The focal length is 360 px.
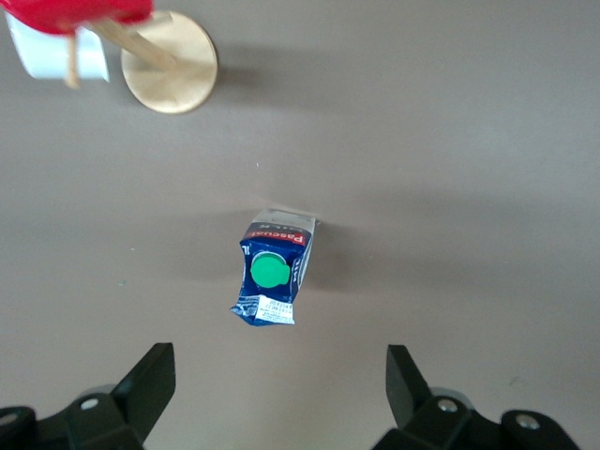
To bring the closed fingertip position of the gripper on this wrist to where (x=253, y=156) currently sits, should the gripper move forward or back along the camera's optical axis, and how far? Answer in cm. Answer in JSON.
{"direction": "forward", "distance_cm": 34.2}

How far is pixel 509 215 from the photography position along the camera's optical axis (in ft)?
1.675

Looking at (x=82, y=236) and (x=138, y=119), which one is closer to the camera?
(x=138, y=119)

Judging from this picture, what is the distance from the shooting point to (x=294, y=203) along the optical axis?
51.8 cm

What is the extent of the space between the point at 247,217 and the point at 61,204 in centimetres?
27.7

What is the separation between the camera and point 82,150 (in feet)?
1.682

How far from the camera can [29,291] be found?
561mm

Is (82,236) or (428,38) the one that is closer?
(428,38)

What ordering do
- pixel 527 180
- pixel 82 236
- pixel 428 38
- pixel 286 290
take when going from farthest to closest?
pixel 82 236 > pixel 527 180 > pixel 428 38 > pixel 286 290

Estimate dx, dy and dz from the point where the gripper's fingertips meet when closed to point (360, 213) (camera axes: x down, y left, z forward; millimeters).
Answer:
(-85, -92, 353)

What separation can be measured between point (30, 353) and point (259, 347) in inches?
14.75

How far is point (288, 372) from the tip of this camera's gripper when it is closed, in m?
0.445

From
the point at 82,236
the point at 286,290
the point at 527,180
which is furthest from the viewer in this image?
the point at 82,236

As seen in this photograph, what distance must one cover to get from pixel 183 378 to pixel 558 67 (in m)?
0.704

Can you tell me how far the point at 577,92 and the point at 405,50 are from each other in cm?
23.4

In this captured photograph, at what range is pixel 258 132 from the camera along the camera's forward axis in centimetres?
49.9

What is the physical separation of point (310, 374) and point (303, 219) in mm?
259

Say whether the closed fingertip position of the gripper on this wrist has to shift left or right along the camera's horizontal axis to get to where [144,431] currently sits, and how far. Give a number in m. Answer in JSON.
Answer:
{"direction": "left", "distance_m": 0.044}

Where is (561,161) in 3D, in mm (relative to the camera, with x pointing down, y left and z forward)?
(-92, -353, 493)

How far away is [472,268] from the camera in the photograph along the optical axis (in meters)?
0.529

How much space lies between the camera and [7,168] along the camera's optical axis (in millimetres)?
521

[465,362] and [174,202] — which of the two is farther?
[465,362]

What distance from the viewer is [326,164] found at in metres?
0.505

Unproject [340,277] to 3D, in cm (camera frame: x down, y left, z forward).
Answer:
(7.2, -5.6, 53.9)

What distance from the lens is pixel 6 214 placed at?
0.536m

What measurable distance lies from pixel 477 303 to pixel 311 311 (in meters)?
0.248

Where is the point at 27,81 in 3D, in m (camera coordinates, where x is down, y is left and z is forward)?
(-0.203, 0.378, 0.495)
